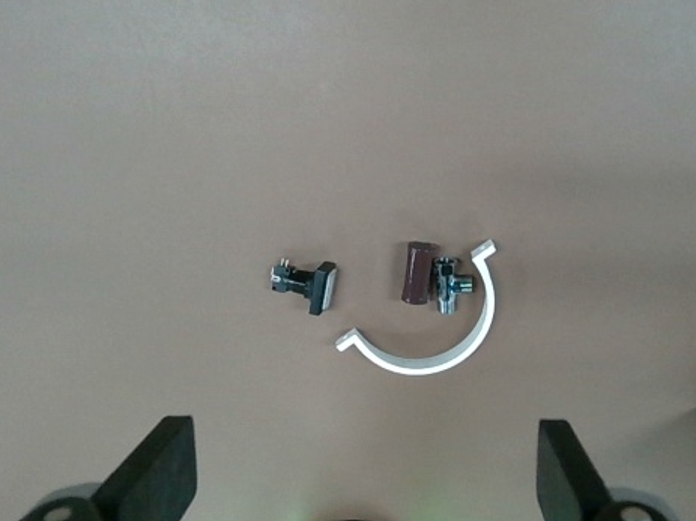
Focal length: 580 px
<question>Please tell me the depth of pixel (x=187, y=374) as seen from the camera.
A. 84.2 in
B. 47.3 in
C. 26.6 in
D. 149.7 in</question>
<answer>C</answer>
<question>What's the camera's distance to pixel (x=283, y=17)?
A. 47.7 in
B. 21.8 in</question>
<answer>B</answer>
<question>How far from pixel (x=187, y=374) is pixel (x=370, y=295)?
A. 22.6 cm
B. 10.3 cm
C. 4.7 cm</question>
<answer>A</answer>
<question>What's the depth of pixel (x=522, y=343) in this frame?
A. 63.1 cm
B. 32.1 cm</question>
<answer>A</answer>
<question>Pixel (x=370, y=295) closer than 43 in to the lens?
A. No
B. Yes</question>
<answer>B</answer>
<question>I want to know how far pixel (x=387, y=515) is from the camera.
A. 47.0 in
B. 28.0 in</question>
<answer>B</answer>
